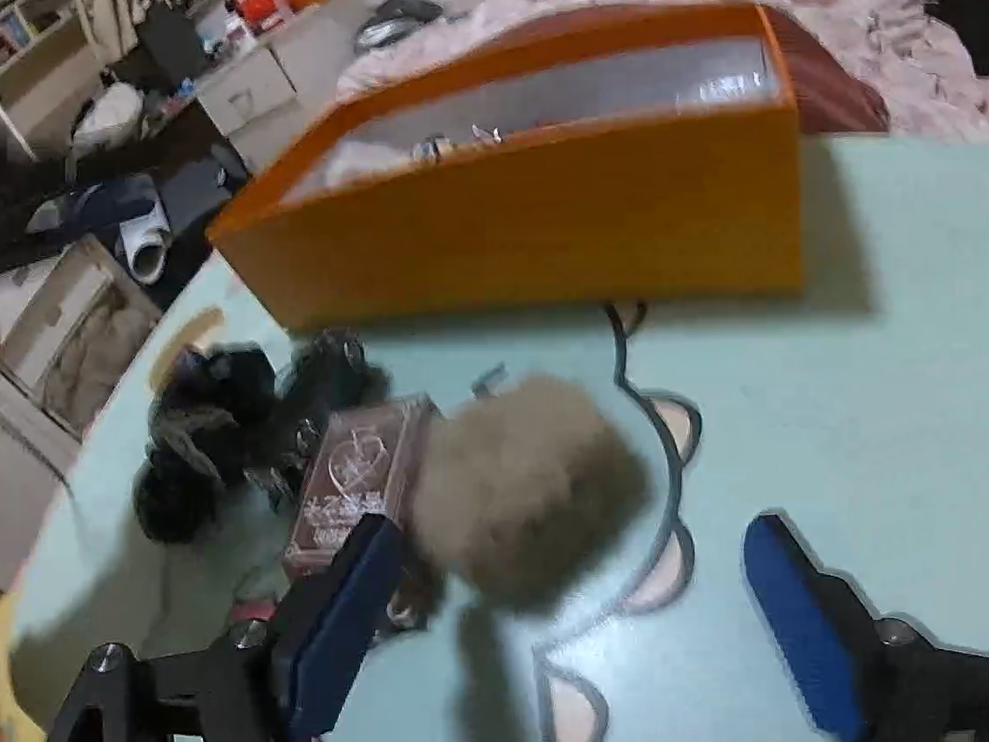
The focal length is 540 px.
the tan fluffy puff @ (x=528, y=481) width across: 5 centimetres.
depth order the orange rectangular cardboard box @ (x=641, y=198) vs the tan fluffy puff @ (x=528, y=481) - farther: The orange rectangular cardboard box.
